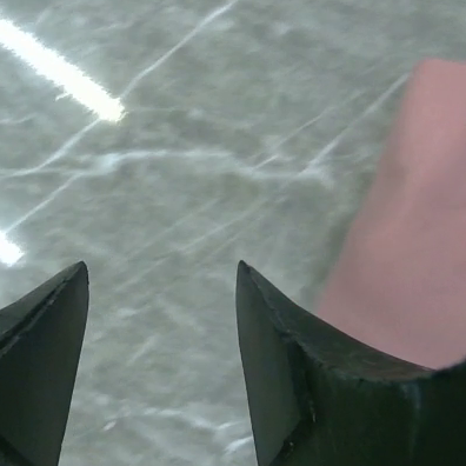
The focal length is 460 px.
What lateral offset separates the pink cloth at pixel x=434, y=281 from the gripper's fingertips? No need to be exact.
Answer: Approximately 17 centimetres right.
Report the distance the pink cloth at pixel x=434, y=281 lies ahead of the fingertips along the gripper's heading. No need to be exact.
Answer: It's 8 centimetres.
